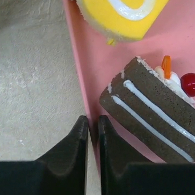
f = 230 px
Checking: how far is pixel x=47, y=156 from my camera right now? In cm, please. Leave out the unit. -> 8.5
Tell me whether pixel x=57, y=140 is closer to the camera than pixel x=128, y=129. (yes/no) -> No.
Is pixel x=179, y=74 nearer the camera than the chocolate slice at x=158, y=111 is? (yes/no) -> No.
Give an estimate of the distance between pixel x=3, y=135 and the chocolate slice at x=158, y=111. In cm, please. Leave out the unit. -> 10.5
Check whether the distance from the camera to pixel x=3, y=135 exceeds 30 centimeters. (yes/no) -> No.
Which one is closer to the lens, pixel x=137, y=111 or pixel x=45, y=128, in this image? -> pixel x=137, y=111
